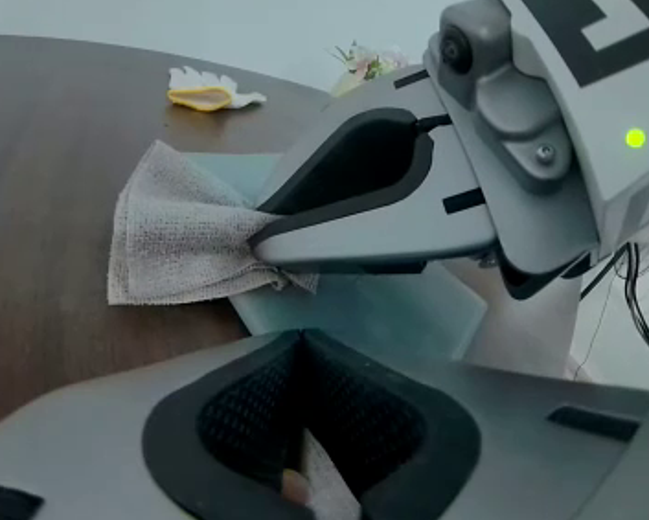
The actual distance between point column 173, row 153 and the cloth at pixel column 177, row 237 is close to 4.5 centimeters.
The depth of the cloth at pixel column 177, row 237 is 11.7 centimeters.
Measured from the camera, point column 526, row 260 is 9.2 centimeters away.
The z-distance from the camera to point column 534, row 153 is 8.5 centimeters.
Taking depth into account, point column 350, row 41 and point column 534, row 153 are 84.0 centimeters apart.
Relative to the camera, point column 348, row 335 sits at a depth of 14.6 centimeters.
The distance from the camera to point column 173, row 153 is 12.2 centimeters.
